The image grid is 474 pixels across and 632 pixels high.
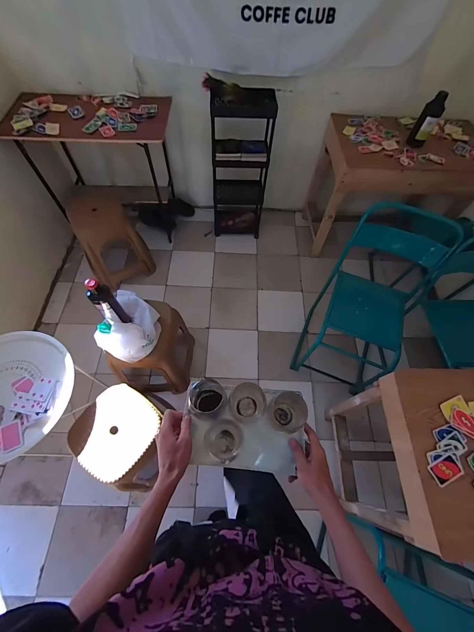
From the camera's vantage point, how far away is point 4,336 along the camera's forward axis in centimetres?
101.2

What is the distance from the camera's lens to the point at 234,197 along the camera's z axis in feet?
6.037

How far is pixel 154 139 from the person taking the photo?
1380mm

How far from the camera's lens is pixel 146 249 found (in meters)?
1.699

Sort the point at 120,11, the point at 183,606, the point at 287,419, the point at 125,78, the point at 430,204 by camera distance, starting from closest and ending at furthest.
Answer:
the point at 183,606 < the point at 287,419 < the point at 120,11 < the point at 125,78 < the point at 430,204

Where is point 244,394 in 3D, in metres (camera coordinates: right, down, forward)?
(0.018, 0.187, 0.643)

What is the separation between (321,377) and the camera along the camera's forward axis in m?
1.488

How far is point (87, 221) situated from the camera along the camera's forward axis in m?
1.400

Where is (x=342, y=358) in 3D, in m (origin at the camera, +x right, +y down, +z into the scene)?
(0.585, 0.235, 1.506)

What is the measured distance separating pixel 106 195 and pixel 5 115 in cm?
59.5

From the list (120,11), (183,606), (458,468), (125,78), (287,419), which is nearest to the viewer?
(183,606)

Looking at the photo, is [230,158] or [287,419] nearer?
[287,419]

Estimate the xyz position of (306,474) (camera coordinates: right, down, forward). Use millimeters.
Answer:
(134, 304, 521)

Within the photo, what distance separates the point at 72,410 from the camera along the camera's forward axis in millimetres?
1343

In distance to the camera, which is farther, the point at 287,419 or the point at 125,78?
the point at 125,78

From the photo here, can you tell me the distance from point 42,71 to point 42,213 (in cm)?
66.7

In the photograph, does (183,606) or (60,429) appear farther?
(60,429)

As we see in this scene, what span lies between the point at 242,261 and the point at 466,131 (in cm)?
138.5

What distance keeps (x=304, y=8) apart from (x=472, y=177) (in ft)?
3.793

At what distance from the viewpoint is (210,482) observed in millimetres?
1260

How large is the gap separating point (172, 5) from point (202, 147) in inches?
24.75

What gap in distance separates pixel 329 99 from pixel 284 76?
0.278 m

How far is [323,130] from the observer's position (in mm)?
1592
